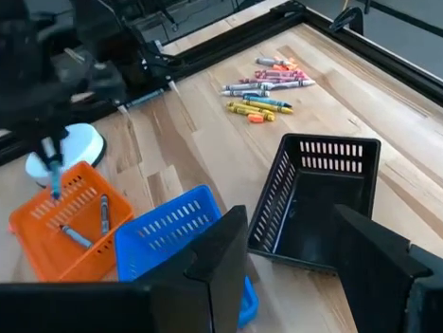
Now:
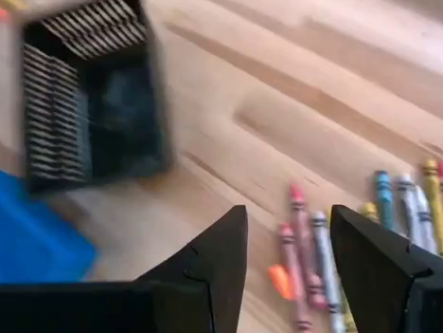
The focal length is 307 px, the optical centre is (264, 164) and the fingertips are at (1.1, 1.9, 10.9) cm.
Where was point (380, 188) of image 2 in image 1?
out of view
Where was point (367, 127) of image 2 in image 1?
out of view
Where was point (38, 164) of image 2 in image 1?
[257, 228]
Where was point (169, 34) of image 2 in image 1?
[379, 180]
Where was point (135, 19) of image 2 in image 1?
[361, 161]
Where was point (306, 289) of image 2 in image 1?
out of view
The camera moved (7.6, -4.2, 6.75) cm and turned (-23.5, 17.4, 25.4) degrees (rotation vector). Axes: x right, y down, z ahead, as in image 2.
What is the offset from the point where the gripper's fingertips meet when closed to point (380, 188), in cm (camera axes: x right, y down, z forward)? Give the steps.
Match in image 1: out of view, so can't triangulate
Estimated depth ≈ 23.1 cm
Right of the camera = (x - centre x) * depth / focal length = (380 - 264) * 23.1 / 307 = 8.7 cm
Down from the camera = (y - centre y) * depth / focal length = (188 - 164) * 23.1 / 307 = 1.8 cm
From the fingertips = (right, down, depth) - fingertips = (8.7, 1.8, 23.1) - (1.1, 1.9, 10.9) = (7.6, -0.1, 12.2) cm
Between the fingers? no
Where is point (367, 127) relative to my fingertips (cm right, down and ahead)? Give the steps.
Match in image 1: out of view, so can't triangulate
Estimated depth ≈ 24.5 cm
Right of the camera = (x - centre x) * depth / focal length = (367 - 264) * 24.5 / 307 = 8.2 cm
Down from the camera = (y - centre y) * depth / focal length = (127 - 164) * 24.5 / 307 = -3.0 cm
From the fingertips = (right, down, depth) - fingertips = (8.2, -3.0, 24.5) - (1.1, 1.9, 10.9) = (7.1, -4.9, 13.6) cm
Between the fingers? no
